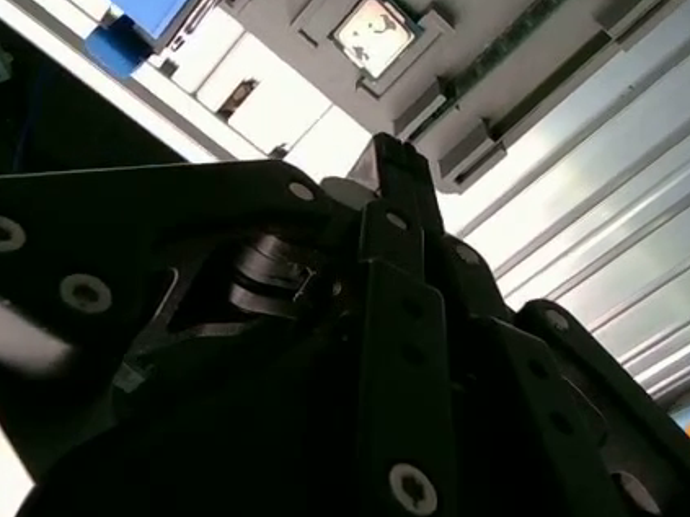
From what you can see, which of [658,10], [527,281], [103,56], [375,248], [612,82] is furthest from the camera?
[527,281]

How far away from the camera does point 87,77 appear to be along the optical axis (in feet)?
1.188

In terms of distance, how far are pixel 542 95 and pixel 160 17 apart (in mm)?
222

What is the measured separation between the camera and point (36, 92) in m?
1.229

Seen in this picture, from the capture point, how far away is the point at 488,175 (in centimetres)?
38.7

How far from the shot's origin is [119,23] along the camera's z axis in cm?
19.0

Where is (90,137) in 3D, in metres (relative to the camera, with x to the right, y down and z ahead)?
(-0.516, -0.244, 1.280)

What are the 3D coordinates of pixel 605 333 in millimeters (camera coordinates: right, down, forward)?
(178, 51, 448)

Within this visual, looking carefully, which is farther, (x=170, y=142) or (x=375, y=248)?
(x=170, y=142)

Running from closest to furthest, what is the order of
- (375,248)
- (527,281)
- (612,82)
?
(375,248), (612,82), (527,281)

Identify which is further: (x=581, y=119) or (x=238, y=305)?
(x=581, y=119)

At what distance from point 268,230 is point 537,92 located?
0.273m

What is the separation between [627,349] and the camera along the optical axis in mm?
455

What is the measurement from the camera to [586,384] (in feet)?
0.378

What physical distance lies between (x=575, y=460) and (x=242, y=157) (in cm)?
33.3

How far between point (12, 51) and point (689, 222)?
1.213 meters

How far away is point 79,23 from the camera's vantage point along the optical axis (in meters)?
0.346

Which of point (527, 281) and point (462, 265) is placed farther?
point (527, 281)

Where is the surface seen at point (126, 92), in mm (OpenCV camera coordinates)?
(-127, -97, 367)

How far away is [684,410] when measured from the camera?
44.8cm

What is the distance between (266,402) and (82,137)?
133.7 cm

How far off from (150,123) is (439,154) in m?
0.171

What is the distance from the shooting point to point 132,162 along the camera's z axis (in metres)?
1.311
